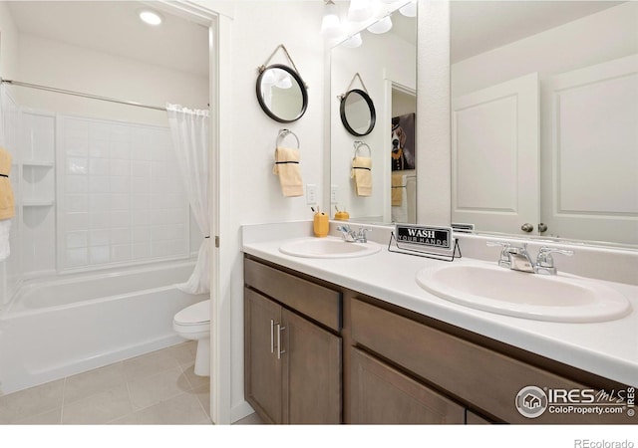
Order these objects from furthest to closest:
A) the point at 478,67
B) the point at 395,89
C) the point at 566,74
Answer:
1. the point at 395,89
2. the point at 478,67
3. the point at 566,74

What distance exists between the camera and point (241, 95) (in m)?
1.54

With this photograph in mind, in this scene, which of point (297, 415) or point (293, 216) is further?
point (293, 216)

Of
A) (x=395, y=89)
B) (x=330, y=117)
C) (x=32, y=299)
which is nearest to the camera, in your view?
(x=395, y=89)

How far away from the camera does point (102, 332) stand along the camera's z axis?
2061mm

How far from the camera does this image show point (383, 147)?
1643 millimetres

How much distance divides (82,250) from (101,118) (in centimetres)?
113

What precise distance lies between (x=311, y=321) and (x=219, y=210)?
2.35 ft

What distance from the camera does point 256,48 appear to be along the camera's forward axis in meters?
1.58

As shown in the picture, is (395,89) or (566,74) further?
(395,89)

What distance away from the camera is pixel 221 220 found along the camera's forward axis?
4.91 ft

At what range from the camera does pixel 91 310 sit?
202 centimetres

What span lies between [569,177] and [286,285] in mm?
1084

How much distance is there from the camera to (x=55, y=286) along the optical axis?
2.37 meters

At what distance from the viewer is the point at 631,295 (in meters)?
0.80

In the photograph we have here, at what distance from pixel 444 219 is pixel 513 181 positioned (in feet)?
1.02

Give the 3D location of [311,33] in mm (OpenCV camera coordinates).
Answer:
(-45, -1139, 1827)

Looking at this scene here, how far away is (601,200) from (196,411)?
200 centimetres

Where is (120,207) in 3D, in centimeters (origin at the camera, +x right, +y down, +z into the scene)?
(-177, -15, 273)

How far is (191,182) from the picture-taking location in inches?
81.7

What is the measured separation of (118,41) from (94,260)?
1.80m

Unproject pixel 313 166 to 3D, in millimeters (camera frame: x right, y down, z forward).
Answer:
(-33, -345, 1843)

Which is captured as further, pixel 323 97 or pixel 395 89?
pixel 323 97
